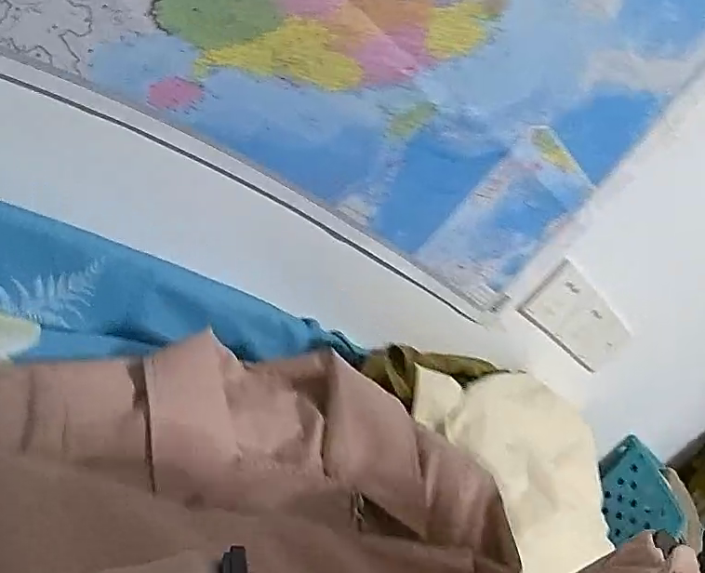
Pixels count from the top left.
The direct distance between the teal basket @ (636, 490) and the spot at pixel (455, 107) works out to 33 inches.
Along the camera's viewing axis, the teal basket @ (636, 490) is 39 inches out.
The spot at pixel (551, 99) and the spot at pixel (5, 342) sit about 20 inches from each other.
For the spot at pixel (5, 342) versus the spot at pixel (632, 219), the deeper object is the spot at pixel (632, 219).
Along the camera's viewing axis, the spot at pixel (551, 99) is 21 inches out.
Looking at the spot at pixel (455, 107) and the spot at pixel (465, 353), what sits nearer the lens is the spot at pixel (455, 107).
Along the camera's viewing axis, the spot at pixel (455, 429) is 20 inches out.
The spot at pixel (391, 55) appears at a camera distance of 18 inches.
